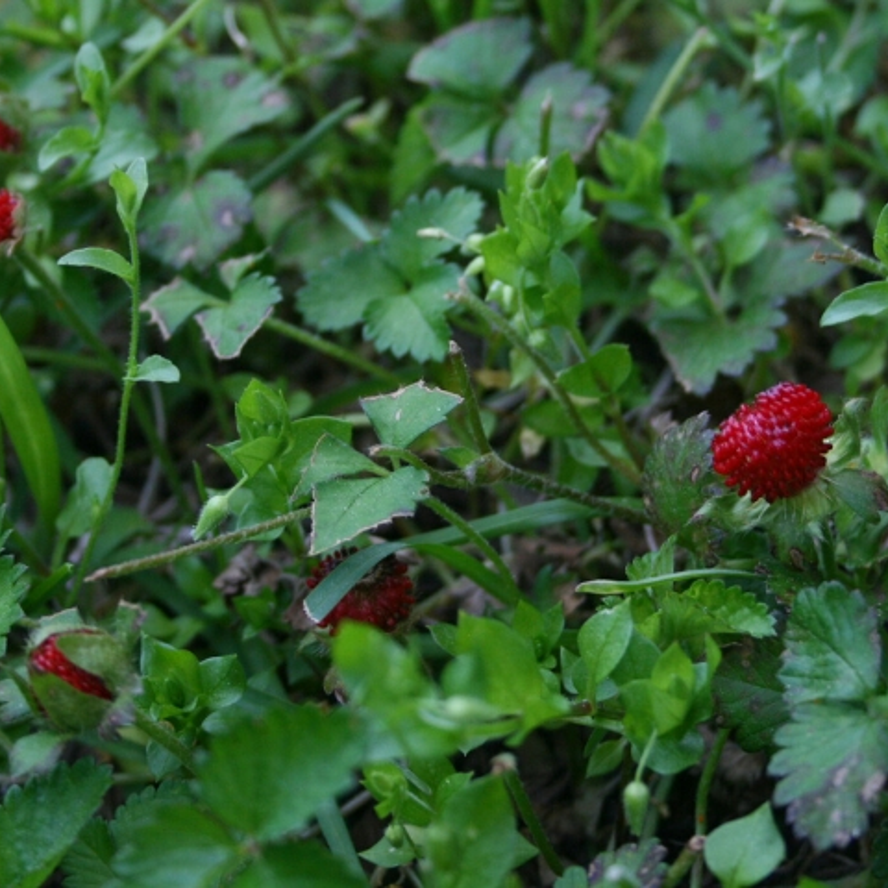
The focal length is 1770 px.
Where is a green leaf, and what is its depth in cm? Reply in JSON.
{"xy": [2, 376], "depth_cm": 20.1}
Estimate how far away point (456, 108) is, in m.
0.234
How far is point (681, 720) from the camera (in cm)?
16.6
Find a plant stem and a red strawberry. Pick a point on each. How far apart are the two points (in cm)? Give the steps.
Plant stem: at (197, 546), depth: about 18.2 cm
Red strawberry: at (774, 443), depth: about 17.1 cm
Offset across the image: about 5.9 cm
Depth offset = 18.2 - 17.1 = 1.1 cm
Total distance = sqrt(offset across the image^2 + depth offset^2) = sqrt(5.9^2 + 1.1^2) = 6.0 cm
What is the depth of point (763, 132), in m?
0.230
